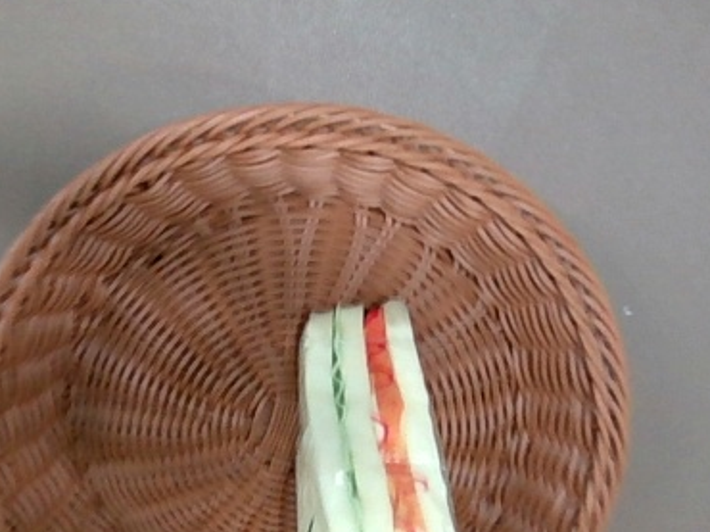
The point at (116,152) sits 0.286 metres from the camera.
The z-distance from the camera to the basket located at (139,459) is 0.354 metres.
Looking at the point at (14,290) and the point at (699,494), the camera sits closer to the point at (14,290).
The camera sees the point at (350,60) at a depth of 0.340 metres.
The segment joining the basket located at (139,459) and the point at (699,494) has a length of 0.293 metres.
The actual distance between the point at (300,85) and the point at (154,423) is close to 0.172 metres.
